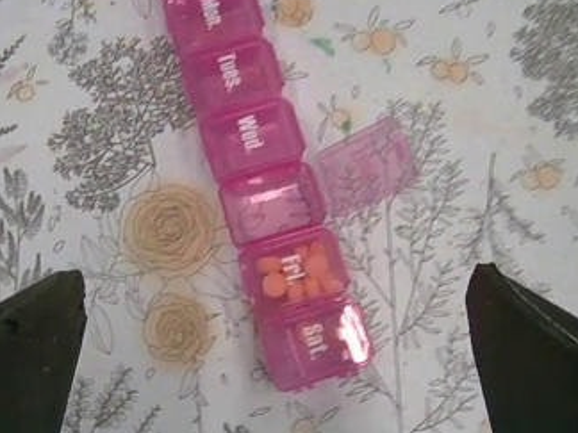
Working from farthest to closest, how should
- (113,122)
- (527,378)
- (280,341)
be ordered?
(113,122) > (280,341) > (527,378)

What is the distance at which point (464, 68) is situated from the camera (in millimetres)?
316

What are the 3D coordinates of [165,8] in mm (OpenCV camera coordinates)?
(-52, -88, 294)

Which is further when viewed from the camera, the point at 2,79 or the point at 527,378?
the point at 2,79

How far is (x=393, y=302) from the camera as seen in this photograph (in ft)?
0.953

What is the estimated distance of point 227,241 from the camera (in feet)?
0.966

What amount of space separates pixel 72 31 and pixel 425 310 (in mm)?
199

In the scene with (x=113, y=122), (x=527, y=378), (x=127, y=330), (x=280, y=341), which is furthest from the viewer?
(x=113, y=122)

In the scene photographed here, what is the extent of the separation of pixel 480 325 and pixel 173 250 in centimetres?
17.4

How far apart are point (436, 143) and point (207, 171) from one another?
0.100 m

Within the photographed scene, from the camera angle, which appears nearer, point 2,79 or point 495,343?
point 495,343

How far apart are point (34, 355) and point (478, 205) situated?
222 mm

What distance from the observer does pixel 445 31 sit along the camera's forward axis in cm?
32.0

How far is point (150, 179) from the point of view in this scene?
0.983 feet

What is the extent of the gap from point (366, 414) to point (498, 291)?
0.531ft

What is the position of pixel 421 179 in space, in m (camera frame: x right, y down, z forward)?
(0.057, -0.016, 0.303)

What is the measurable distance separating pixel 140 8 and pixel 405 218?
0.153 metres

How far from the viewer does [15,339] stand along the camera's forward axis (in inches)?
4.40

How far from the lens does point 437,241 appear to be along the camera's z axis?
11.70 inches

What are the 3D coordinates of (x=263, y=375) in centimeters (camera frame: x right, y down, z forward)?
(-1.0, 6.3, 28.2)

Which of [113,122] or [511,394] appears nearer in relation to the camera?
[511,394]

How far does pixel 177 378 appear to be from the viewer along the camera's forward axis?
28.1 centimetres

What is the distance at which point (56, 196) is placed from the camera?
29.6 cm
